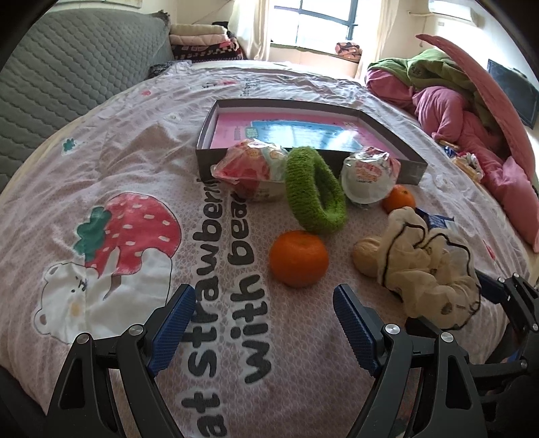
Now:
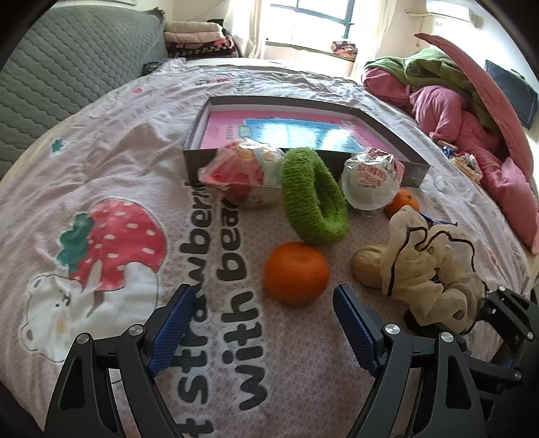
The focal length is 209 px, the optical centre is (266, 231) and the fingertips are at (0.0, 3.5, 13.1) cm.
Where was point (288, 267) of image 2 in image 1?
[291, 253]
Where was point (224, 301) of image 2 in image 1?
[233, 282]
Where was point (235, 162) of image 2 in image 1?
[244, 160]
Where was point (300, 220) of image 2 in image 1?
[302, 209]
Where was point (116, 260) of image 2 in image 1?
[133, 247]
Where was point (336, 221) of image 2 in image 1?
[335, 213]
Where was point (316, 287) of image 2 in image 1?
[317, 271]
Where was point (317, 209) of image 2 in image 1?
[316, 199]
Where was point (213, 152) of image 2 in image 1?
[223, 151]
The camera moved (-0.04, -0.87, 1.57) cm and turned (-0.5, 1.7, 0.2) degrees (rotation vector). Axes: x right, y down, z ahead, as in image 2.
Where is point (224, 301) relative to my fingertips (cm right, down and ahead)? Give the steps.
In image 1: (233, 282)
Lens distortion: too large to triangulate
Depth ≈ 11.7 cm
Right of the camera ≈ -2.5 cm
Down from the camera ≈ 4.2 cm
Offset = (right, down, depth) - fingertips = (-2.5, 4.2, 11.7) - (0.0, 3.5, 13.1) = (-2.5, 0.7, -1.4) cm
Would the fingertips close on that exact spot? maybe
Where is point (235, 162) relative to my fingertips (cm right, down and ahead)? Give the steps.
In image 1: (244, 160)
Lens distortion: small
Corrected for the turn = (244, 160) rotated by (0.5, -1.7, -0.2) degrees = (237, 158)
Disparity in y = 158 - 162 = -4 px, too small to triangulate
Depth ≈ 13.2 cm
Right of the camera = (x - centre x) * depth / focal length = (235 - 266) * 13.2 / 209 = -2.0 cm
Down from the camera = (y - centre y) * depth / focal length = (162 - 231) * 13.2 / 209 = -4.4 cm
Offset = (right, down, depth) - fingertips = (-2.0, -4.4, 13.2) - (0.0, 3.5, 13.1) = (-2.0, -7.9, 0.1) cm
Would the fingertips close on that exact spot? no
